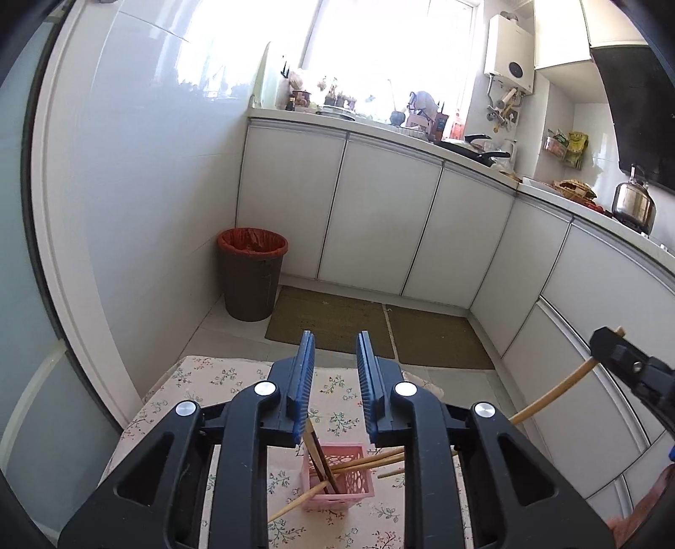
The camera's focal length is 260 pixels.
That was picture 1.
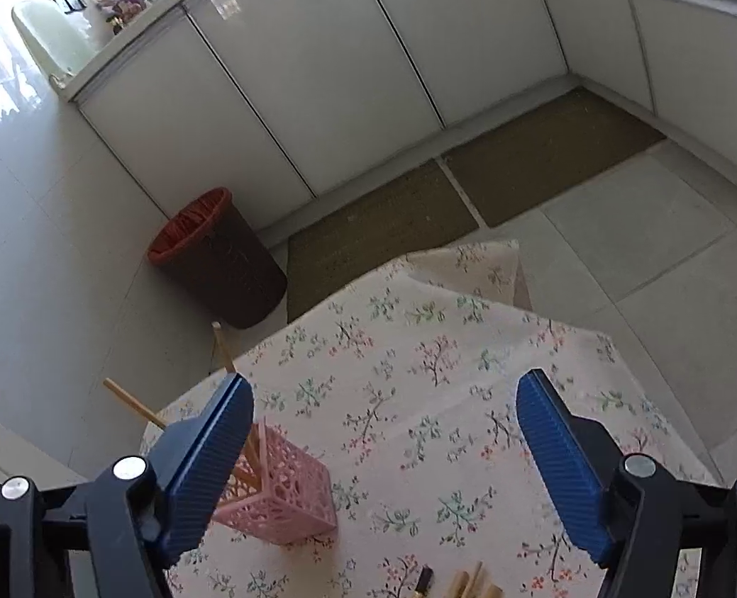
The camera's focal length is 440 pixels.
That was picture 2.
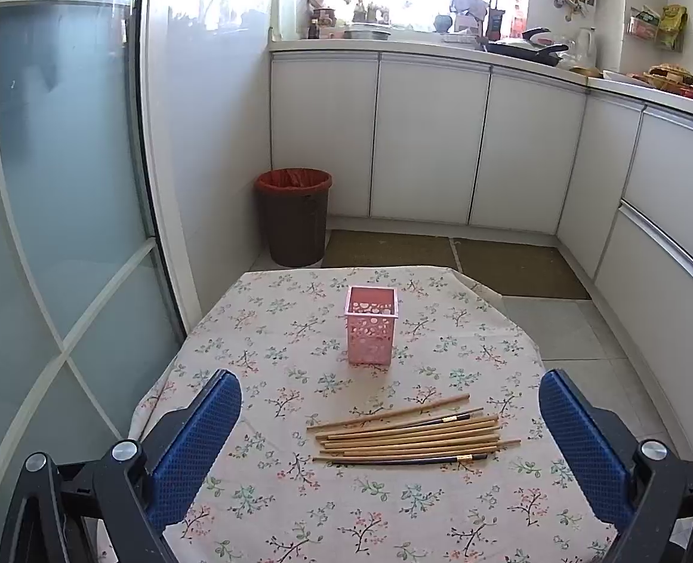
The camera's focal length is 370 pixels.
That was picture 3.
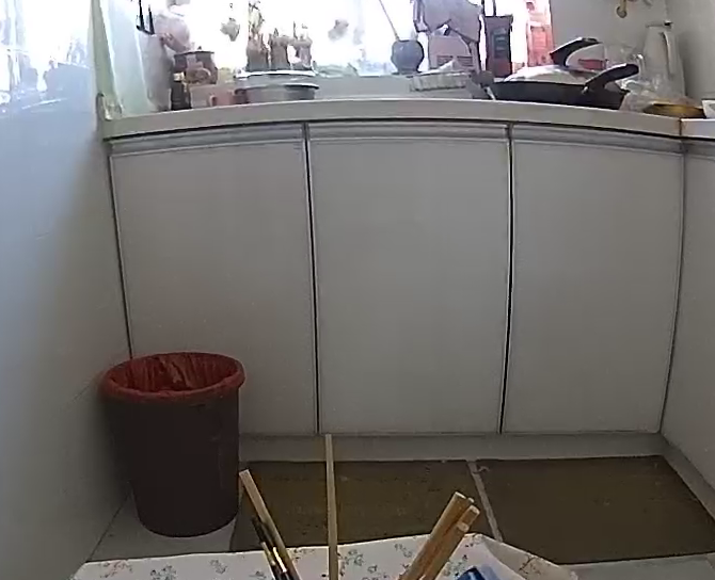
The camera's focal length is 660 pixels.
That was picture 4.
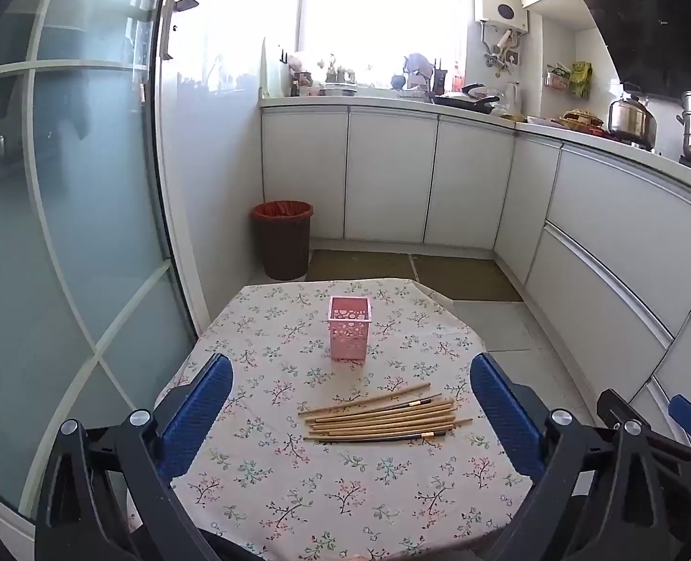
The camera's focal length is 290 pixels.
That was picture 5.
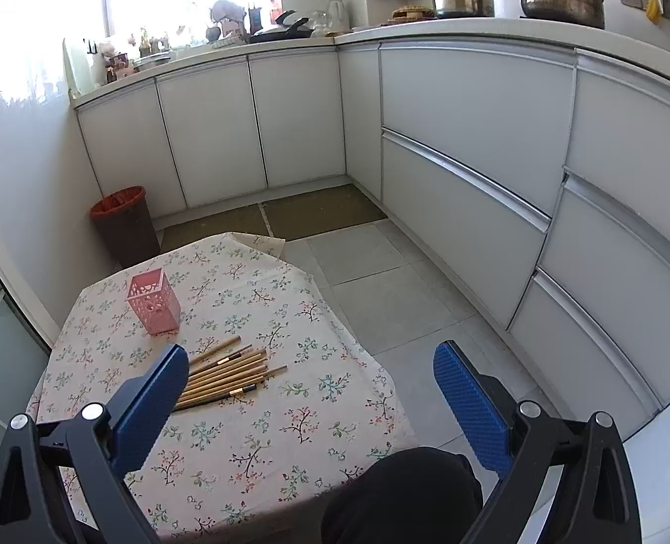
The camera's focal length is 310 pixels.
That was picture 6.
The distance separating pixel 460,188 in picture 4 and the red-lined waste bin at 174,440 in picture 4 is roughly 72.1 cm.
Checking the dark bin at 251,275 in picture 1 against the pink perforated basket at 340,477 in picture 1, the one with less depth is the pink perforated basket.
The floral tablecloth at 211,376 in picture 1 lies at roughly 41.0 cm from the camera.
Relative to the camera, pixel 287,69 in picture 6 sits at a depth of 108.4 cm.
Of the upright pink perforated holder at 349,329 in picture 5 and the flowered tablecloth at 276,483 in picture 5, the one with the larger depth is the upright pink perforated holder.
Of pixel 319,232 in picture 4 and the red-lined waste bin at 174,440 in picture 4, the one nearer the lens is the red-lined waste bin at 174,440 in picture 4.
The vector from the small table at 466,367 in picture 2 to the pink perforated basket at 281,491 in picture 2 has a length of 20.0 cm.
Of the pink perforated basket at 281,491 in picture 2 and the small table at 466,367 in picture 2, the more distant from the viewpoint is the small table.
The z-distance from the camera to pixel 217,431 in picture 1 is 6.2 cm.
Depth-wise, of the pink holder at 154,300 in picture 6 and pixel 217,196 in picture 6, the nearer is the pink holder at 154,300 in picture 6.
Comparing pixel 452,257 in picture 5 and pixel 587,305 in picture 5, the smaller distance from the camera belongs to pixel 587,305 in picture 5.
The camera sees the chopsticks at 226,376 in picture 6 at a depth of 43.7 cm.
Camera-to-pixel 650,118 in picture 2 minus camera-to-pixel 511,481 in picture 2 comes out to 49.9 cm.
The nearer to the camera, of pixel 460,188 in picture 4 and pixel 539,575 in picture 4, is pixel 539,575 in picture 4.
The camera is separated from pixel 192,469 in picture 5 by 32.4 cm.
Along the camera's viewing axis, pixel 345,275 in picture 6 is 101.9 cm out.
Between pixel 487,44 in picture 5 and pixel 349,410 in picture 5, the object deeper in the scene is pixel 487,44 in picture 5.
